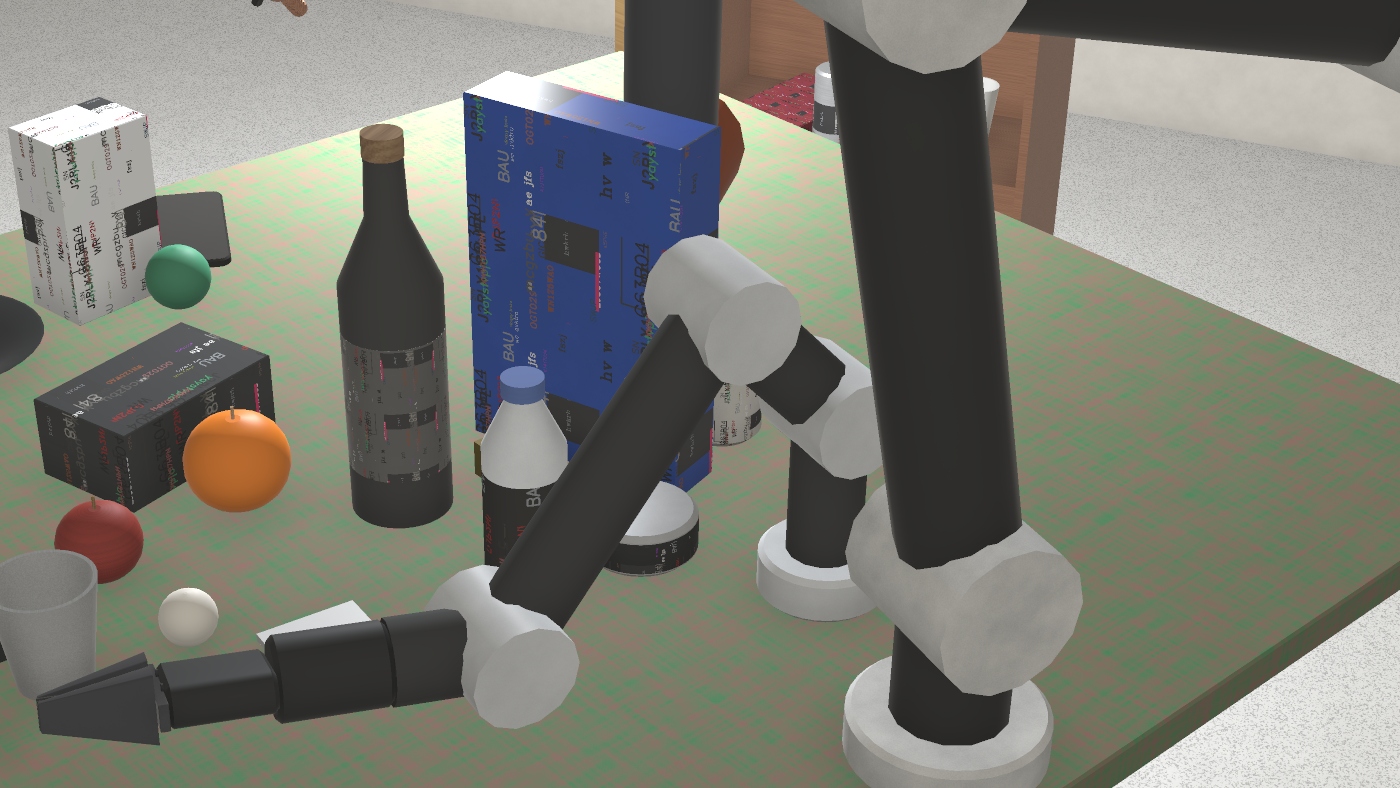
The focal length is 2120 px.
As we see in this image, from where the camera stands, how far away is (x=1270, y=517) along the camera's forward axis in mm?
1616

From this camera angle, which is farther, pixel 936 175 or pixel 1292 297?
pixel 1292 297

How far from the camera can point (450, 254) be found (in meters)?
1.98

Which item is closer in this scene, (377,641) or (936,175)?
(936,175)

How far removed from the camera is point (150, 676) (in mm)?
1219

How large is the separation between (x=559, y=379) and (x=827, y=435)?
297mm

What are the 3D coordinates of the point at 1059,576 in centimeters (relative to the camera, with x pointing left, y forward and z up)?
(-21.3, 125.8, -10.8)

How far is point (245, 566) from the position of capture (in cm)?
153.2

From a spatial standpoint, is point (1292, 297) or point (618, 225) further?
point (1292, 297)

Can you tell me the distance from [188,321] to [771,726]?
736 mm

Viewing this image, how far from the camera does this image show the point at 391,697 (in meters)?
1.27

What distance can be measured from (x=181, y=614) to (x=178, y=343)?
1.063 ft

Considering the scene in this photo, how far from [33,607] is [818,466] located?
20.98 inches

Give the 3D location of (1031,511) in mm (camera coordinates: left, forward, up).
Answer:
(-252, 1616, -89)

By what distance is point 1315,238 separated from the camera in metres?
3.59

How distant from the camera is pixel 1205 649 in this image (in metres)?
1.47

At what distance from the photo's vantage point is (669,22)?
1.72 meters
